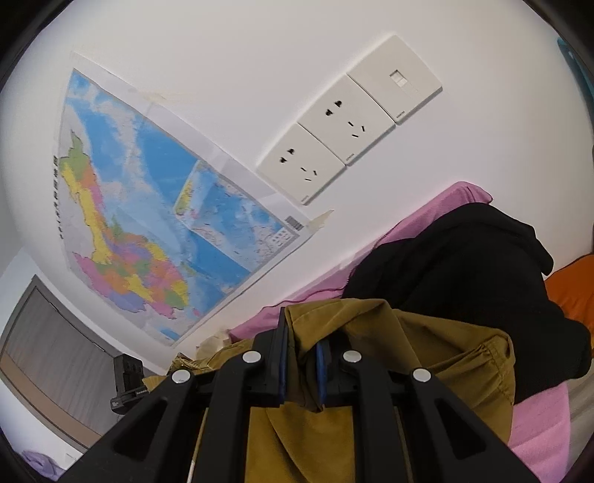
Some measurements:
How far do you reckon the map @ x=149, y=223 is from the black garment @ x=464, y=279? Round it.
Measured in 3D, the distance from the map @ x=149, y=223 to the black garment @ x=464, y=279 is 53 cm.
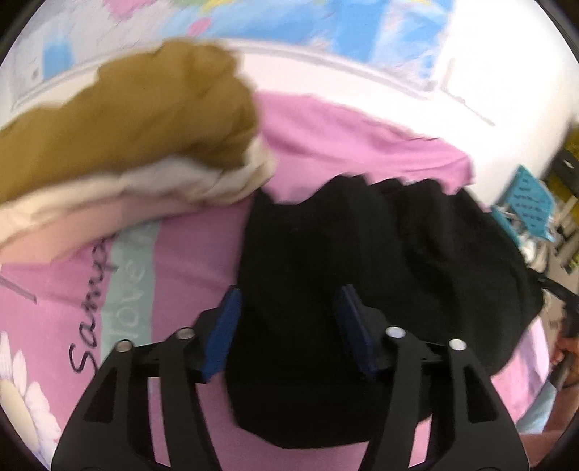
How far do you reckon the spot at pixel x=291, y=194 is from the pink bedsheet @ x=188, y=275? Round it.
Measured in 3D, the distance from the spot at pixel x=291, y=194 to the pink bedsheet @ x=188, y=275 is 15 cm.
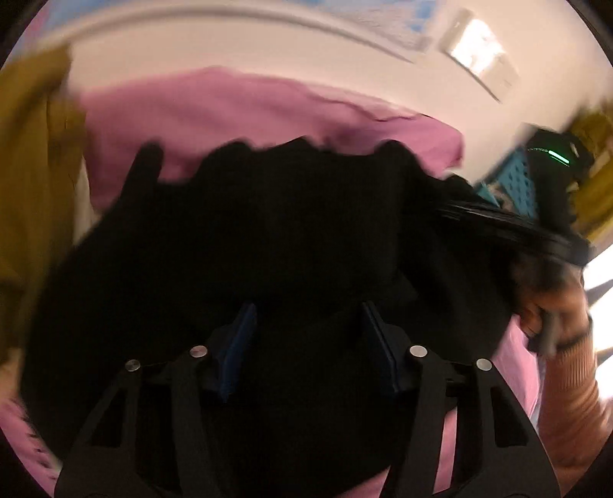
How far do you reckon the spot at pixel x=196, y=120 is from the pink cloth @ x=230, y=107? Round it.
Measured in 3D, the distance from the spot at pixel x=196, y=120 to the pink cloth @ x=230, y=107 is 4 cm.
